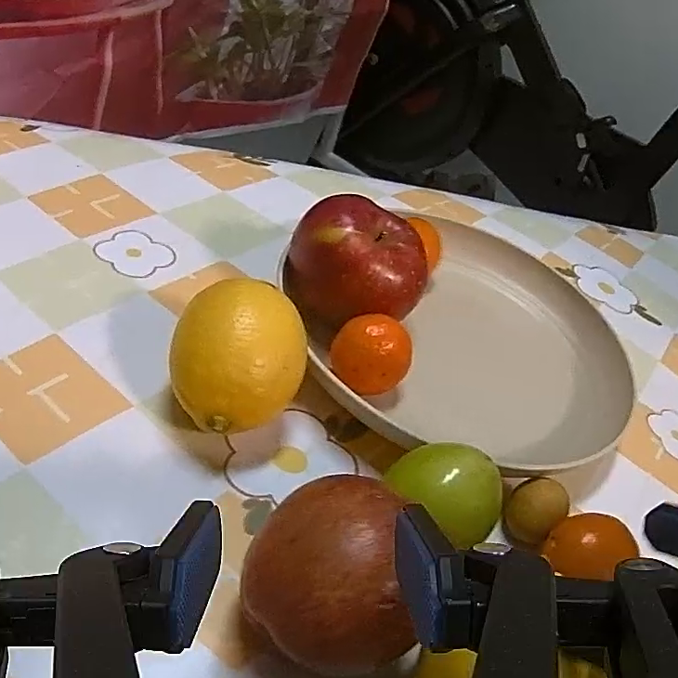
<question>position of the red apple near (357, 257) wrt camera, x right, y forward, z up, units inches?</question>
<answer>(0.9, 12.1, 1.7)</answer>
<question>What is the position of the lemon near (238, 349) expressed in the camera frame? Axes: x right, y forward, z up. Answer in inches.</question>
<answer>(-0.9, 10.0, 0.1)</answer>
